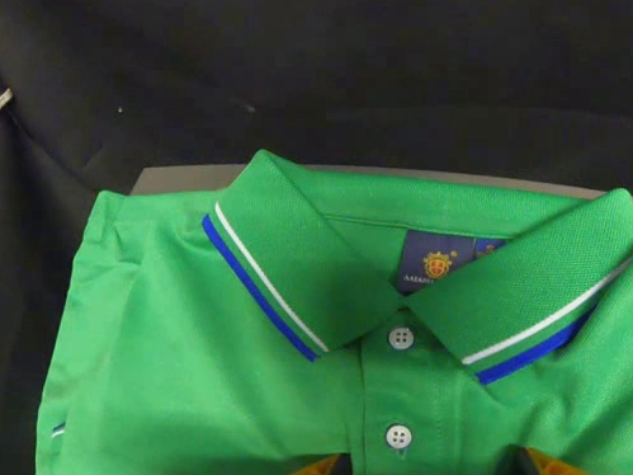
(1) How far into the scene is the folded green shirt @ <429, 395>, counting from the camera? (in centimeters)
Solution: 12.7 centimeters
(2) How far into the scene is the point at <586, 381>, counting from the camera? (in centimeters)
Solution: 11.0 centimeters
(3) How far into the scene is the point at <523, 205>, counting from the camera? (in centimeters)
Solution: 15.6 centimeters
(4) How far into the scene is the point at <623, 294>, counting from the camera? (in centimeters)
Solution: 11.4 centimeters
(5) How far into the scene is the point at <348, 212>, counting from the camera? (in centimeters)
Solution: 17.9 centimeters
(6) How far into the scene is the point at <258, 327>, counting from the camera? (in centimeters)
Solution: 16.7 centimeters
